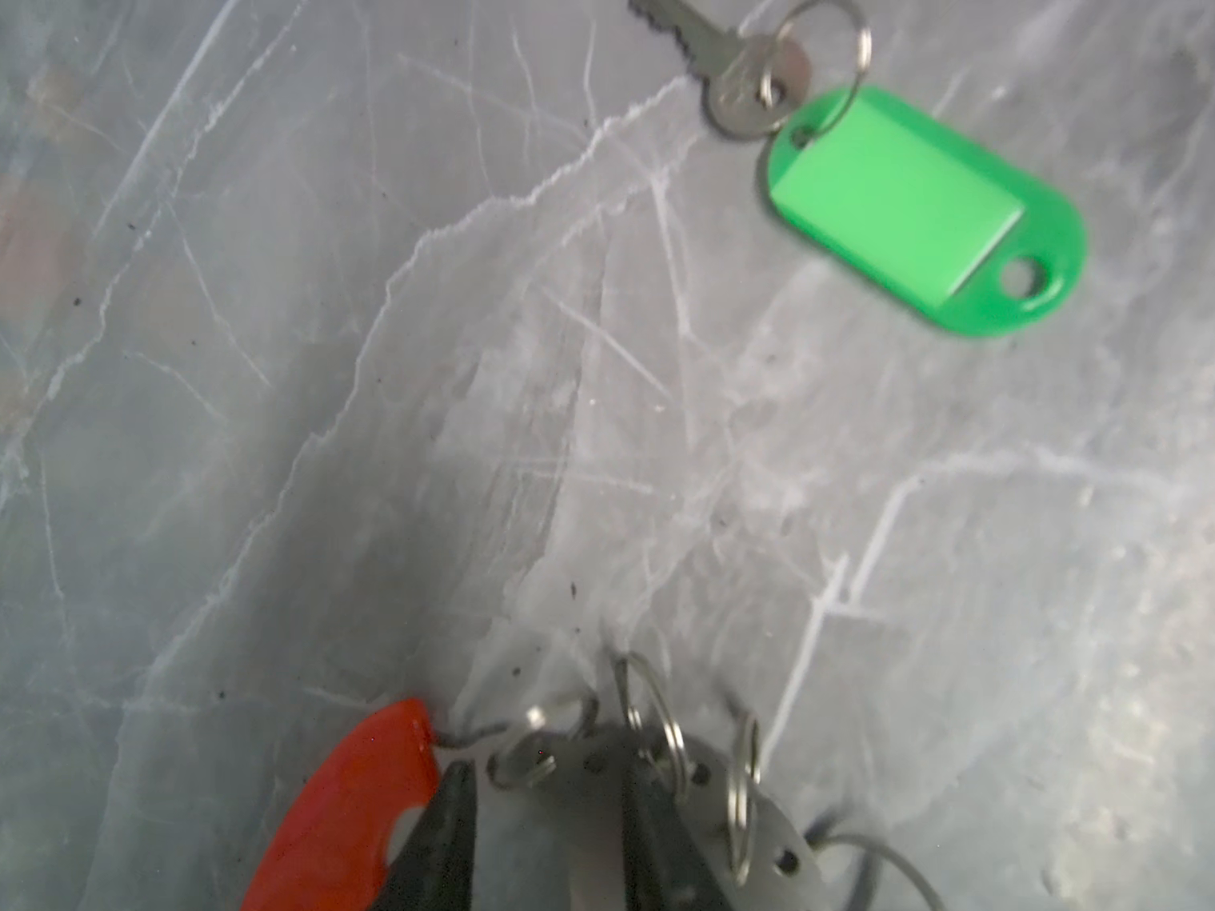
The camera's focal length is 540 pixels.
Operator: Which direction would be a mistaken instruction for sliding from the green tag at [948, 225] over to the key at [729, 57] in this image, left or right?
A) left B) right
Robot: B)
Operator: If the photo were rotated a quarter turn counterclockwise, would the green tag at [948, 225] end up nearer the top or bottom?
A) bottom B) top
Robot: B)
